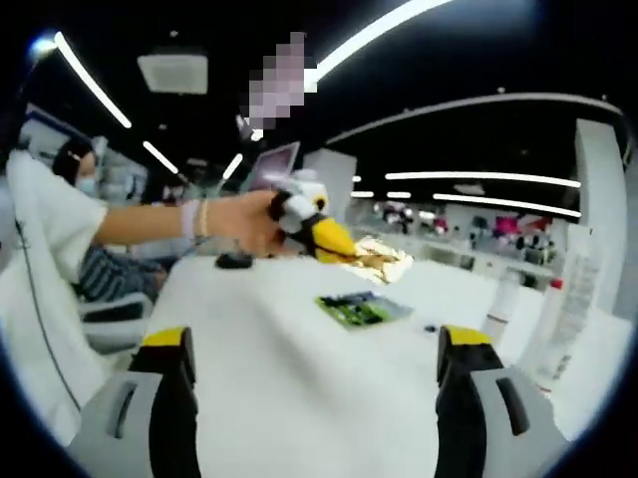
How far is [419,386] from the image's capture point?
16.1 cm

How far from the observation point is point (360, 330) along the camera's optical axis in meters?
0.284

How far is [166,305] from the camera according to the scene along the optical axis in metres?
0.248

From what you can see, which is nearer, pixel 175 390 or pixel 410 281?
pixel 175 390

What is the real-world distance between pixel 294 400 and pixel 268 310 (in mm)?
182

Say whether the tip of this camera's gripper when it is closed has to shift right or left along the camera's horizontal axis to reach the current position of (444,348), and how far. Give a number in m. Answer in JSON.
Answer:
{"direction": "right", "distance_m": 0.049}

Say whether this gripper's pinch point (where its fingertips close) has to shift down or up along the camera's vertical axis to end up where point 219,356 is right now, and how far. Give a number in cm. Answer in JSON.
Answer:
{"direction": "down", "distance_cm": 7.0}

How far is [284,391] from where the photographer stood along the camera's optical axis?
152 mm

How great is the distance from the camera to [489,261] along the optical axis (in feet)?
5.462

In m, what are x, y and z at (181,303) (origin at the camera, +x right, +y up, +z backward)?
(-0.209, -0.101, -0.268)

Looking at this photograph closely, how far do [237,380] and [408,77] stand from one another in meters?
3.056

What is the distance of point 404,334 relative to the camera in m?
0.278

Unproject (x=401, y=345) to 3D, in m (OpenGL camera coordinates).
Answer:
(0.114, -0.146, -0.246)

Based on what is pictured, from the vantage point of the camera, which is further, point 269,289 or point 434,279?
point 434,279

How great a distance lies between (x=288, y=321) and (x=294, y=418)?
17.1 centimetres

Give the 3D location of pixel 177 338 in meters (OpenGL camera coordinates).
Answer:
(-0.068, -0.049, -0.078)

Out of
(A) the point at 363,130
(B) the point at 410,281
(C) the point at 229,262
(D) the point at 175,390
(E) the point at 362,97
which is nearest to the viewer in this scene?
(D) the point at 175,390

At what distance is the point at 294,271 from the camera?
0.546 m

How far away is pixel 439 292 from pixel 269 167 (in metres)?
0.805

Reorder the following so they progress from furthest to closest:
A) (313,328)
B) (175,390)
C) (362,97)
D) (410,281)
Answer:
1. (362,97)
2. (410,281)
3. (313,328)
4. (175,390)

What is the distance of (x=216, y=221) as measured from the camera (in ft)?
0.851

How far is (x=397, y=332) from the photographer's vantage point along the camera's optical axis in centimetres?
28.3

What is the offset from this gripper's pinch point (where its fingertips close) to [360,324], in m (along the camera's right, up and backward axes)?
(0.054, -0.076, -0.171)

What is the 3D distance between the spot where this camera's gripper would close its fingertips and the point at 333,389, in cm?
9.4

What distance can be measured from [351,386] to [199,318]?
21.2cm

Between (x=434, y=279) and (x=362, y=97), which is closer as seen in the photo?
(x=434, y=279)

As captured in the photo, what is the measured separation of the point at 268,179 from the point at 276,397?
0.835 m
